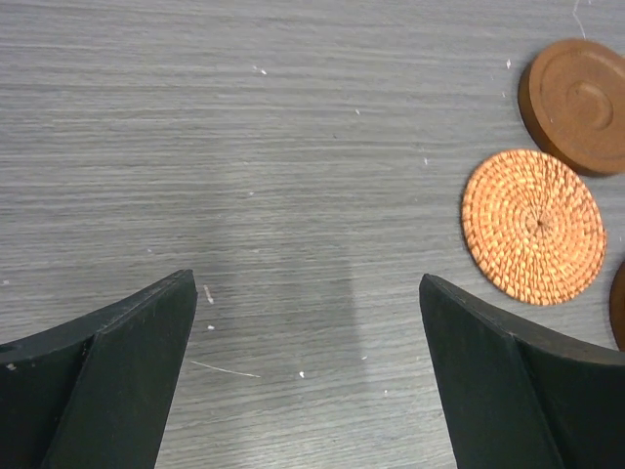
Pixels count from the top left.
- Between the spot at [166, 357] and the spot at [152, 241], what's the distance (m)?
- 0.107 meters.
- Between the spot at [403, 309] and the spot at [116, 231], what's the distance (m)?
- 0.169 meters.
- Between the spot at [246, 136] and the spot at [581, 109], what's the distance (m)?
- 0.247 meters.
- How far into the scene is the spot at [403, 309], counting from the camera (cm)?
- 22.8 centimeters.
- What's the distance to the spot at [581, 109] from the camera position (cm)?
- 28.1 centimeters.
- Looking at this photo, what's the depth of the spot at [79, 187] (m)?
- 0.209 meters.
